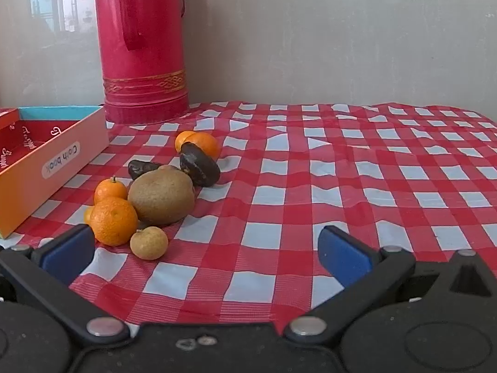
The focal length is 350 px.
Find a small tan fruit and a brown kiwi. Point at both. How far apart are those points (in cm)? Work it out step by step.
Small tan fruit: pixel (148, 242), depth ≈ 23.9 cm
Brown kiwi: pixel (162, 197), depth ≈ 27.5 cm
Difference in the image plane ≈ 2.9 cm
Depth difference = 27.5 − 23.9 = 3.6 cm
Distance = √(difference in the image plane² + depth difference²) = √(2.9² + 3.6²) = 4.6 cm
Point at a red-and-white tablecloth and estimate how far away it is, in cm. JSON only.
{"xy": [378, 184], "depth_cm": 32.3}
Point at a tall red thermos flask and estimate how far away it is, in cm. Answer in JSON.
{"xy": [140, 18], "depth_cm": 49.4}
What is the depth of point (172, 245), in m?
0.264
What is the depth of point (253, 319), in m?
0.186
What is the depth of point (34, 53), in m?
0.731
